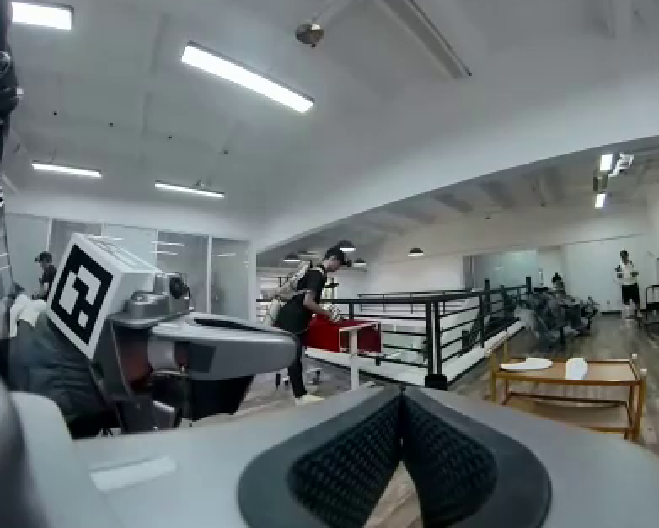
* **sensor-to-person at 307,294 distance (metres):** 2.52
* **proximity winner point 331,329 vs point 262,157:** point 331,329
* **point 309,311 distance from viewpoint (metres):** 2.57
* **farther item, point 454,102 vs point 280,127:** point 280,127
